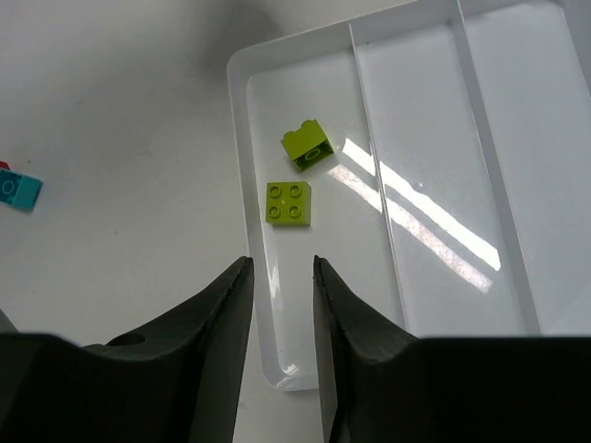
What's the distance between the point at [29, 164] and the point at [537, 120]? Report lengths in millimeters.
466 millimeters
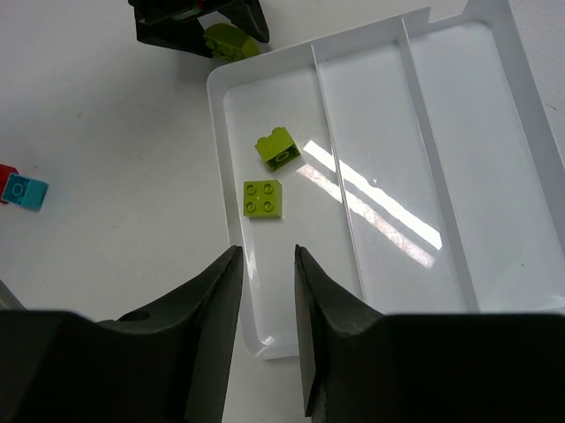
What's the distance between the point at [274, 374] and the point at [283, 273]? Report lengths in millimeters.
90 millimeters
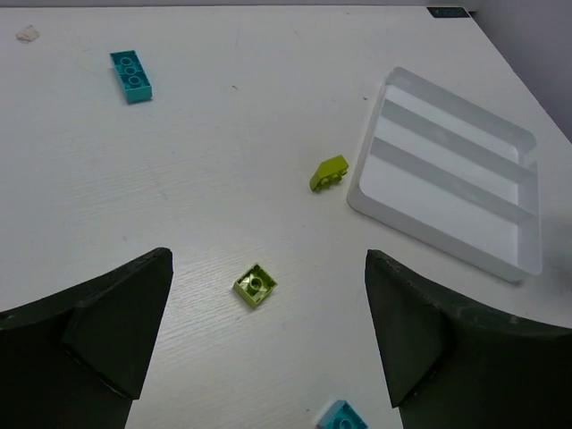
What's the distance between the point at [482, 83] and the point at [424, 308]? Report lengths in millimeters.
714 millimeters
